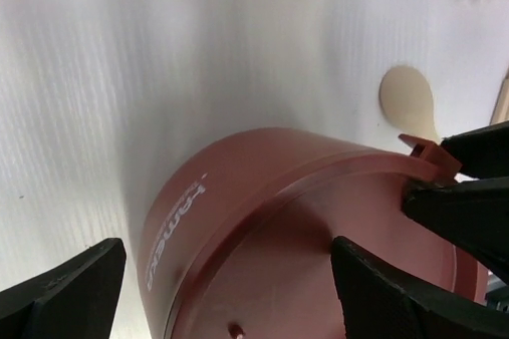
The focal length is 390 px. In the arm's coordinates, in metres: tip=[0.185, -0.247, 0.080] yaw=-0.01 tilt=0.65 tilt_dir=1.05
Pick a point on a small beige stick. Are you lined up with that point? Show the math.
Small beige stick: pixel (504, 108)
Going straight down, the gripper lands at: (223, 247)
Error right in the image ≈ 0.239 m
Error up in the image ≈ 0.036 m
Image right, in the arm's axes = (cos(yaw), sin(yaw)) = (cos(-0.01), sin(-0.01)) = (1.000, -0.010)
Image up, in the arm's axes = (-sin(yaw), cos(yaw)) = (0.010, 1.000)
Move = error right × image right + error up × image up = 0.239 × (1.000, -0.010) + 0.036 × (0.010, 1.000) = (0.239, 0.034) m
Goal = tip + move = (0.185, -0.247) + (0.239, 0.034) = (0.424, -0.213) m
Length of the move = √(0.239² + 0.034²) = 0.241 m
Lined up (within 0.02 m)? 0.241 ≥ 0.02, so no
